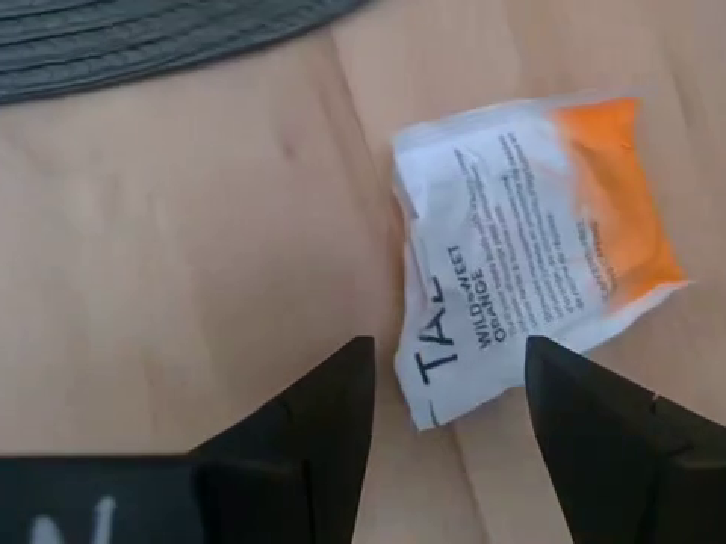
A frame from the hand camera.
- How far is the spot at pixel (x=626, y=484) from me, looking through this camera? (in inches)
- About 2.5 inches.
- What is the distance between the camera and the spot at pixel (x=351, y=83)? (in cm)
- About 11.6 centimeters.
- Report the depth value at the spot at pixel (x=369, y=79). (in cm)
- About 11.7 centimeters.
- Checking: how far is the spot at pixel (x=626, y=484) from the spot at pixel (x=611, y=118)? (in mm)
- About 94 millimeters.
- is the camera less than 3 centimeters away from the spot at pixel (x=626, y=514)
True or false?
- False.
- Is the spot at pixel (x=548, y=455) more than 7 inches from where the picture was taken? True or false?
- False.
